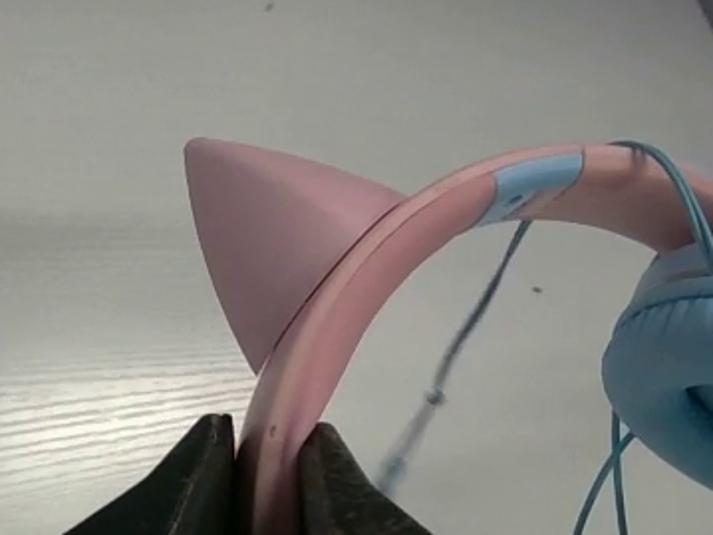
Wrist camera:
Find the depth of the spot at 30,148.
I'd say 34.9cm.

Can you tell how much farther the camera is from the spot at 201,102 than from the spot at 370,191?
About 25.3cm.

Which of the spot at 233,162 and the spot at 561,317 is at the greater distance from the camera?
It would be the spot at 561,317.

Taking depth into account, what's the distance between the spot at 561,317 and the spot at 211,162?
Just about 34.5cm.

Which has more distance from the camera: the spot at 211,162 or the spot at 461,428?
The spot at 461,428 sits farther back.

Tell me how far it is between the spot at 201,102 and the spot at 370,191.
Roughly 27.5cm.

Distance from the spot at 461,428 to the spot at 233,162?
It's about 26.7cm.

